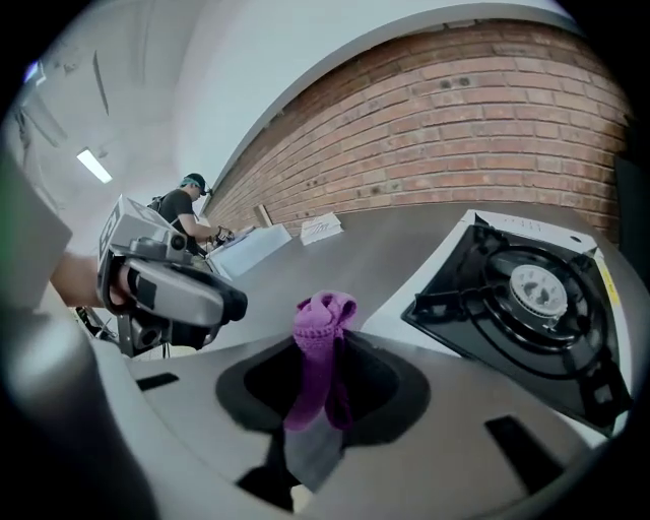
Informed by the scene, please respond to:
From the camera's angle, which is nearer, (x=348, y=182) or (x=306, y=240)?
(x=306, y=240)

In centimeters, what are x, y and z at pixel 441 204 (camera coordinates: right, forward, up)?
(47.0, 50.2, 20.8)

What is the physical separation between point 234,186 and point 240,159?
0.401 m

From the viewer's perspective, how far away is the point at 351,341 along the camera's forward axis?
0.088m

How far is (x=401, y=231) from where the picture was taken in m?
0.435

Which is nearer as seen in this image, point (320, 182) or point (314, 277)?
point (314, 277)

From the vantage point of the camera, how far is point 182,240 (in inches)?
5.46

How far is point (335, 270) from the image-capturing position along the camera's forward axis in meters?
0.381

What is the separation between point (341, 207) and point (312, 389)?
844 millimetres

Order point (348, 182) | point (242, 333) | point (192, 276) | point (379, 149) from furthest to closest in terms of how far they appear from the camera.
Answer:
point (348, 182) > point (379, 149) > point (242, 333) > point (192, 276)

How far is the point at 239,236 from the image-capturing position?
54.84 inches

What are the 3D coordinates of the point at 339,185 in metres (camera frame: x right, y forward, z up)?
(0.089, 0.767, 0.382)

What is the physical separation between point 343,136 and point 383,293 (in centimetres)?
71.3

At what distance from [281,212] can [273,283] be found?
0.906 meters

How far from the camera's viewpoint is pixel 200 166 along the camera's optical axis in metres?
1.437

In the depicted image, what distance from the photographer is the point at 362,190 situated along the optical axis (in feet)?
2.324

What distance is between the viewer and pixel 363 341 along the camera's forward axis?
0.279 feet

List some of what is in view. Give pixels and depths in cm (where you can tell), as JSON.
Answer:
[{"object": "stove", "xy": [537, 294]}, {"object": "cloth", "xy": [323, 320], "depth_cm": 9.3}]
